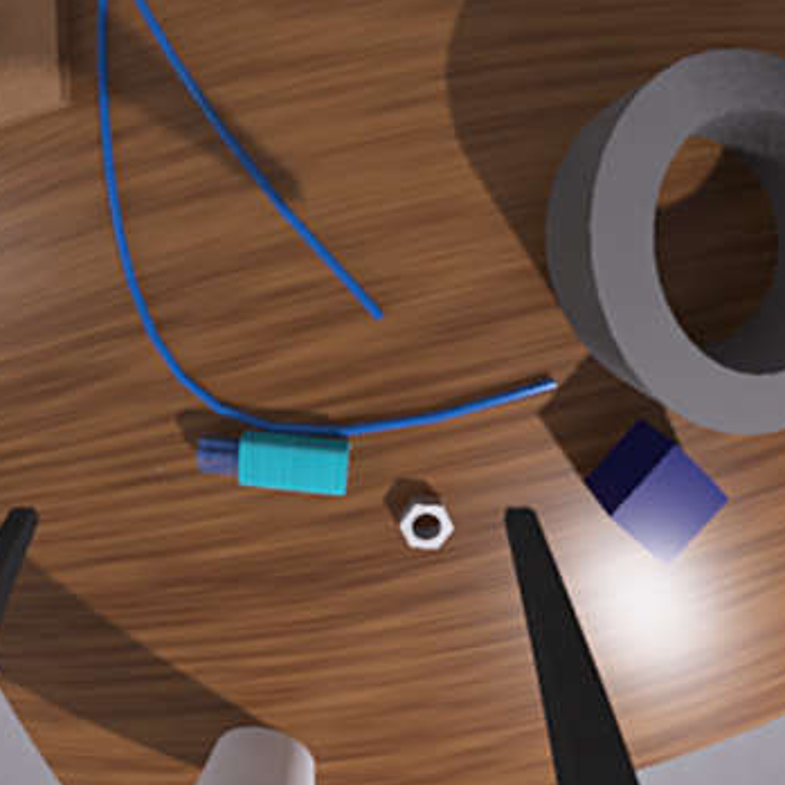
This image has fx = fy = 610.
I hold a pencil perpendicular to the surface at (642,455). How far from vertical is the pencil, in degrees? 90
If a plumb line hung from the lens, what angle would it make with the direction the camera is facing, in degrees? 13
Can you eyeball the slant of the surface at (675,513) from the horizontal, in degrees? 0
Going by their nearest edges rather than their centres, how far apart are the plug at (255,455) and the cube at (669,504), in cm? 8.4
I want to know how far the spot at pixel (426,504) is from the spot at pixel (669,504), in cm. 8.1
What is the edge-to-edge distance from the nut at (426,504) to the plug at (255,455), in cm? 2.2
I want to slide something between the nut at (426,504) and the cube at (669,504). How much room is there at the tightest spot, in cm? 4.9
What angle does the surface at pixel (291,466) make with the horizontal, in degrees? 0
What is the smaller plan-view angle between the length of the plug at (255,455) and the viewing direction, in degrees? 86
